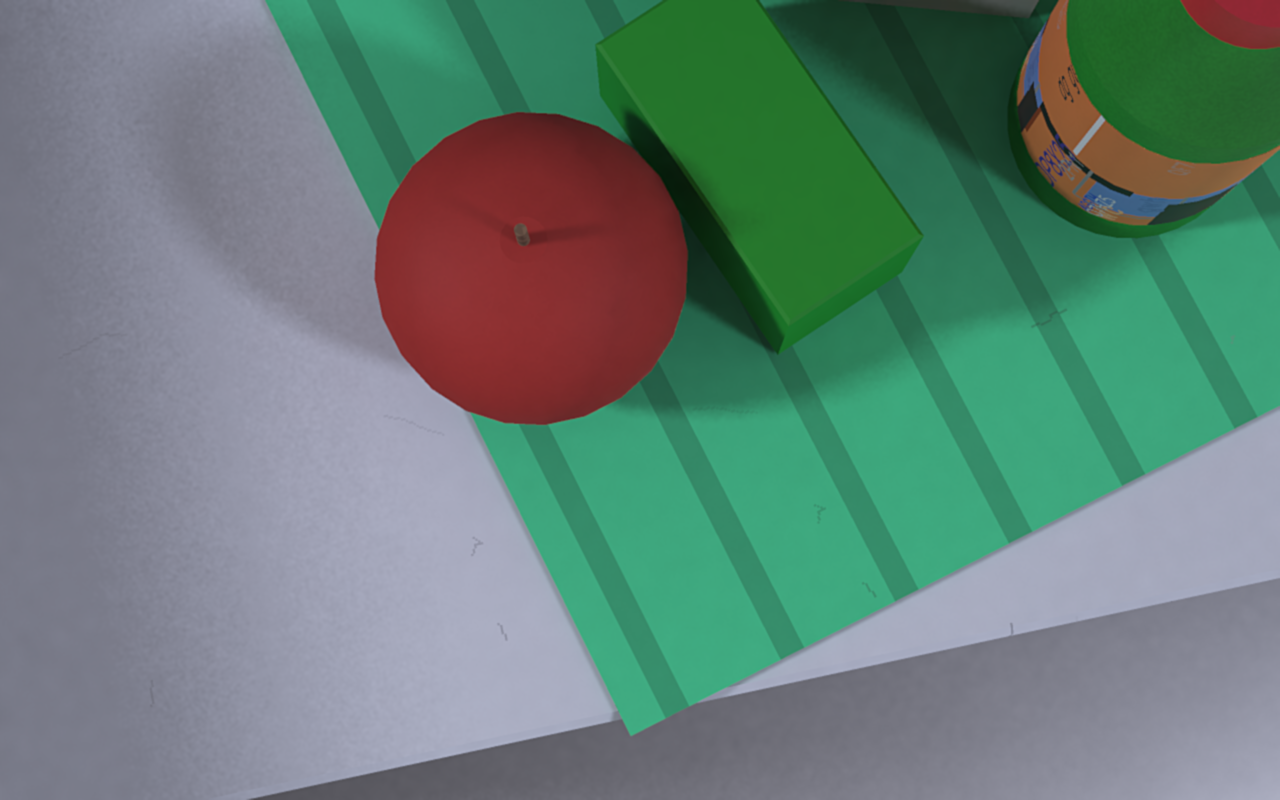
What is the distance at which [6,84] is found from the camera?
0.504 meters

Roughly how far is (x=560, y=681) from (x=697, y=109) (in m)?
0.130

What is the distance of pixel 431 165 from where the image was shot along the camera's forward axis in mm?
448

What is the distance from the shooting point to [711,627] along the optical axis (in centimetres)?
48.6

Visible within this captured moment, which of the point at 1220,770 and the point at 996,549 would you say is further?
the point at 1220,770

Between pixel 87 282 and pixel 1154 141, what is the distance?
0.239m

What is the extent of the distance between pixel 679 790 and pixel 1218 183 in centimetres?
74.6

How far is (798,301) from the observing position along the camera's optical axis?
452 mm

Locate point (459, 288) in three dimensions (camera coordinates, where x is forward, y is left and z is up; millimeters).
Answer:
(437, 36, 22)

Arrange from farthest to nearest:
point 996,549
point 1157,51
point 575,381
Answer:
1. point 996,549
2. point 575,381
3. point 1157,51

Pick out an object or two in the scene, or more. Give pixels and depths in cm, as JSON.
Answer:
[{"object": "block", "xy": [756, 161], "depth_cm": 45.6}]

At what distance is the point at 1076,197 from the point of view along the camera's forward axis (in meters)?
0.477

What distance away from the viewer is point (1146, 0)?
0.401m

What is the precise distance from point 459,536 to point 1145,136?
0.574 ft

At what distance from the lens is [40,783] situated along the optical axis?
19.06 inches

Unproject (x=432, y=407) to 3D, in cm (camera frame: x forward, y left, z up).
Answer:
(49.4, 4.7, -0.2)

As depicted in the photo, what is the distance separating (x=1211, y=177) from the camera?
1.433 ft

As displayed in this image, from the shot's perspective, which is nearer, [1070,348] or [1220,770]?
[1070,348]
